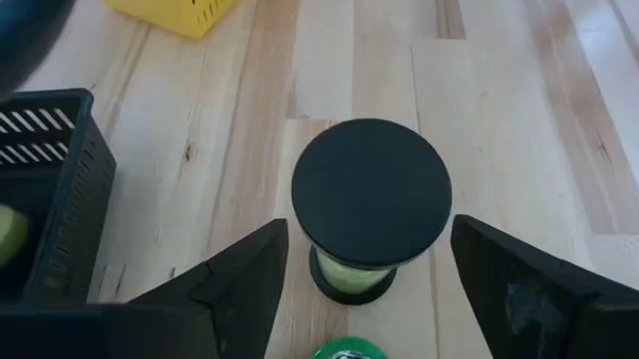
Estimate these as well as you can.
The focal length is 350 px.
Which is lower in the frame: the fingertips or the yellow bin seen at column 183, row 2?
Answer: In the frame, the fingertips appear lower than the yellow bin seen at column 183, row 2.
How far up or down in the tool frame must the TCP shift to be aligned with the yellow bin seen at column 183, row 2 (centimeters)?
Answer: Move the gripper 8.2 centimeters up.
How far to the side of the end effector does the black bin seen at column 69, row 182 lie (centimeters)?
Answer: My estimate is 13.0 centimeters left.
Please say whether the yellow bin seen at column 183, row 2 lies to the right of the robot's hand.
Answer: No
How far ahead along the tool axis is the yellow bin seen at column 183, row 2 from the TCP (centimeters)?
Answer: Still 15.0 centimeters.
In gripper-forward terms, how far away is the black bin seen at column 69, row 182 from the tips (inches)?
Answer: About 1.6 inches, forward only.
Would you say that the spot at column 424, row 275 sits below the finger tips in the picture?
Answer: Yes.
